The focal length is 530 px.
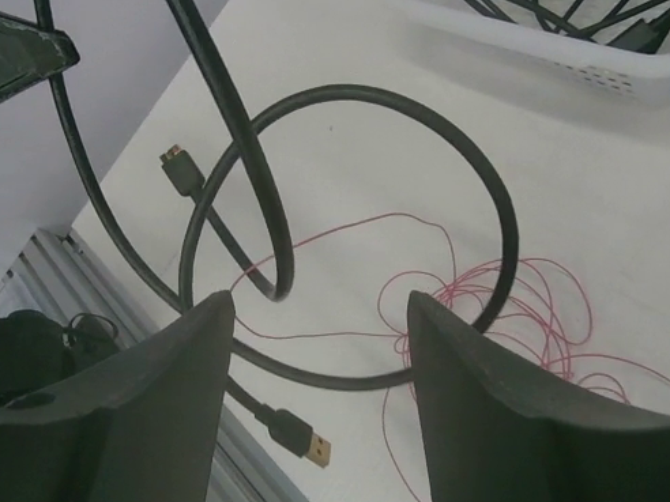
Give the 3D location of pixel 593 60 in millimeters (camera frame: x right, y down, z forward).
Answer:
(156, -115, 323)

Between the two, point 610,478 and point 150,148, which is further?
point 150,148

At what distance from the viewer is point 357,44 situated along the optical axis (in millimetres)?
566

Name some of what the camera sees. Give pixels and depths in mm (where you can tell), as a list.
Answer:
- worktop (335, 8): 601 mm
- gold USB plug (313, 448)

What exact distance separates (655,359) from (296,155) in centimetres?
36.3

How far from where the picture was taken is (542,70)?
45.5 centimetres

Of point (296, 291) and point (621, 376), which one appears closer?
point (621, 376)

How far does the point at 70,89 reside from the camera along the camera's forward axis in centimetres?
69.7

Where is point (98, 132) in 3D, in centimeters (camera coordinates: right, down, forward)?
(-33.6, -17.0, 75.3)

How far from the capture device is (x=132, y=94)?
29.93 inches

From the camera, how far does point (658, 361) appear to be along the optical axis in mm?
346

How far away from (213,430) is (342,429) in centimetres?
32.0

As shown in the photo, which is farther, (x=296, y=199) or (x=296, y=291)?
(x=296, y=199)

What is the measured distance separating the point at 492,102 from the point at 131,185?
453 millimetres

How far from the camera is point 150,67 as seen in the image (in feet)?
2.487

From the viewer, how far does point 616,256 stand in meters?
0.379

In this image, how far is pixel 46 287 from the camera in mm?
693

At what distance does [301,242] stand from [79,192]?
1.451 ft
